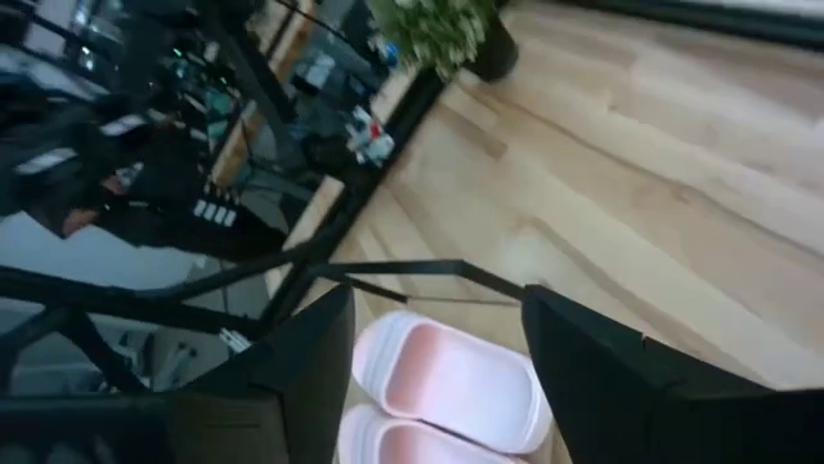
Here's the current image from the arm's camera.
horizontal and vertical gripper correction for the pink slide at pixel column 451, row 380 (centimetres; positive means right and down): (2.9, 22.6)
the pink slide at pixel column 451, row 380 axial distance ahead of gripper (centimetres): 23.4
